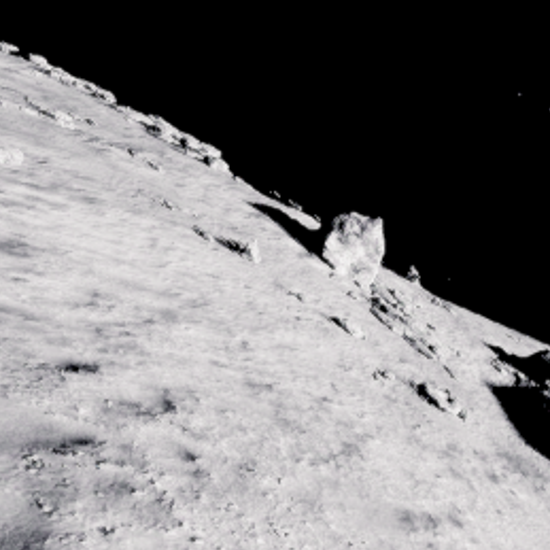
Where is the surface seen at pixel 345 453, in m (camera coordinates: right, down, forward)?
(1.07, 2.59, 9.81)

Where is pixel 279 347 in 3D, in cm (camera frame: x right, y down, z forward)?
(23, 166, 1568)

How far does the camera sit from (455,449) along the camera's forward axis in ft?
48.4

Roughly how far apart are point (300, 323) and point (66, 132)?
593 inches

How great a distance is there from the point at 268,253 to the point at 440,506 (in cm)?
1749

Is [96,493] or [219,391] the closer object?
[96,493]

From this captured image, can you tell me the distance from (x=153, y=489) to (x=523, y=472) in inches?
520

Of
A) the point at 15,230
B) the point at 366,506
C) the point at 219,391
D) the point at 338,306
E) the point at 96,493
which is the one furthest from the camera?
the point at 338,306

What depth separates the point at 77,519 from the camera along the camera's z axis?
5.00 metres

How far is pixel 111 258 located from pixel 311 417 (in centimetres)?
658

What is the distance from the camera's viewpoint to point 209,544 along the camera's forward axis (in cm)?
539

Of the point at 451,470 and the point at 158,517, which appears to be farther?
the point at 451,470

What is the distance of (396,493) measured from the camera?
8932mm

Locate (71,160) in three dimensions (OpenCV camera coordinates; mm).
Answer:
(-6307, -3710, 24164)

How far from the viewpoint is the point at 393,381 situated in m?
19.1

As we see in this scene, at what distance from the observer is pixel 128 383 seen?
855cm

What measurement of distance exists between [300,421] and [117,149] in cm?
2276

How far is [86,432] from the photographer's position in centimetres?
656

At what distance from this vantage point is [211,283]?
17993mm

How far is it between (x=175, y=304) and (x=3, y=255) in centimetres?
336

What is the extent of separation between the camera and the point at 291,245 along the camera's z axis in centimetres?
2999

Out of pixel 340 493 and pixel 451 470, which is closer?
pixel 340 493

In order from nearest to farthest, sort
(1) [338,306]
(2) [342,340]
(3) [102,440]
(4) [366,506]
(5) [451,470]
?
(3) [102,440], (4) [366,506], (5) [451,470], (2) [342,340], (1) [338,306]
